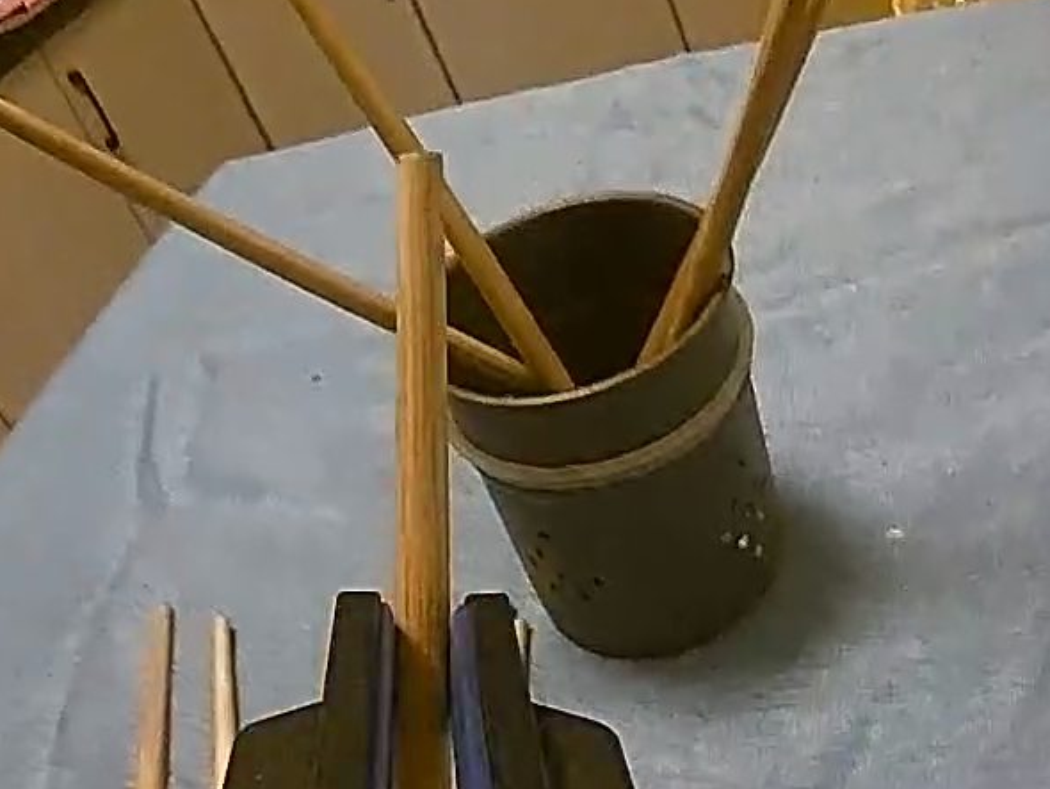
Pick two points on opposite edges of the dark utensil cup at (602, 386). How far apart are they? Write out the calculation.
Real span ≈ 12.5 cm
Endpoints: (580, 198), (636, 657)
Span in the image = √((636 − 580)² + (657 − 198)²) = 462 px
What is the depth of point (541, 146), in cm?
56.2
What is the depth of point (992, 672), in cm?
23.6
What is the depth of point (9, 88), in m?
1.34
